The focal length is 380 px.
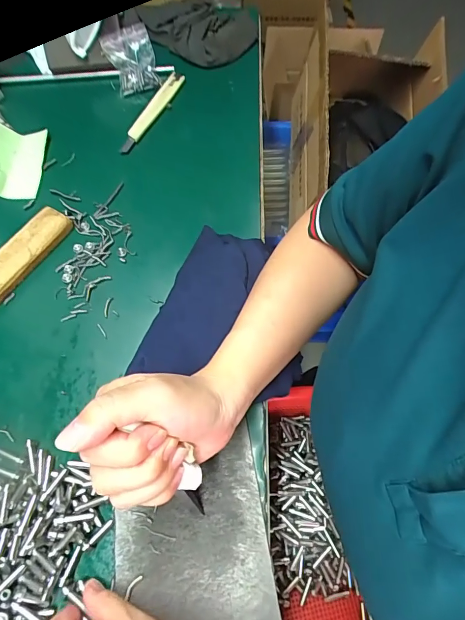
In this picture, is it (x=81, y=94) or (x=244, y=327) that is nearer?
(x=244, y=327)

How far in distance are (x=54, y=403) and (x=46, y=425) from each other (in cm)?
1.9

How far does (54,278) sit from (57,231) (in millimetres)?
50

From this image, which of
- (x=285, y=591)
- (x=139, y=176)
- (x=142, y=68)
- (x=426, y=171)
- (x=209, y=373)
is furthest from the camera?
(x=142, y=68)

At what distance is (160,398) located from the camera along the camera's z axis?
0.688 ft

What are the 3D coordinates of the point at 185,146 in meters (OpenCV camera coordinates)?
(-0.060, -0.208, 0.482)

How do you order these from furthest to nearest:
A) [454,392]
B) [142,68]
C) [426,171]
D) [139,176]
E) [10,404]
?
[142,68], [139,176], [10,404], [426,171], [454,392]

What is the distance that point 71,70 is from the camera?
494 millimetres

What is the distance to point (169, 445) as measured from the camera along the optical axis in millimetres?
221

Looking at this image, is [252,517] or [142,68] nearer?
[252,517]

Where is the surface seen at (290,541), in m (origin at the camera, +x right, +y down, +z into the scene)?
(0.057, 0.227, 0.373)

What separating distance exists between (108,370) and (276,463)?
0.660ft

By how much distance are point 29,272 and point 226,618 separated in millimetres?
341

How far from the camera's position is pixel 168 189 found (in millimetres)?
443

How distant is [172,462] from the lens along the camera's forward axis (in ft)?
0.744

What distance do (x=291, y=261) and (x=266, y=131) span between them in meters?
0.577

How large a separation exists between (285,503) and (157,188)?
371 millimetres

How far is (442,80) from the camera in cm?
58.3

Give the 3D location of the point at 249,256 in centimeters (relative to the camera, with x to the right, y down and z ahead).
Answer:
(1.7, -5.1, 36.2)

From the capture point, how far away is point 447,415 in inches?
7.03

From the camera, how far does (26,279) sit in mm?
377

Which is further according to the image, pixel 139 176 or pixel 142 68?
pixel 142 68

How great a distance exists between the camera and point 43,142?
44.2cm
